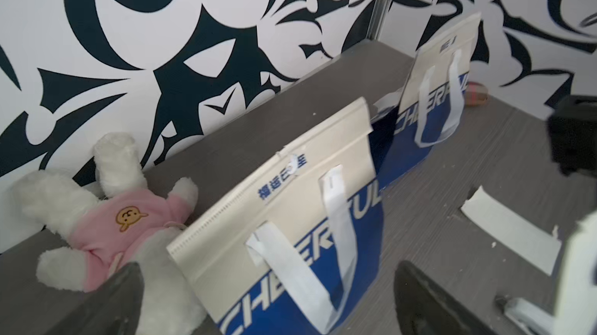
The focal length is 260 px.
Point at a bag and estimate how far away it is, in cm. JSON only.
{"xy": [286, 212], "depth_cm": 21.9}
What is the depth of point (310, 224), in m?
0.236
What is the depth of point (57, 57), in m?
0.352
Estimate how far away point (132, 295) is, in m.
0.092
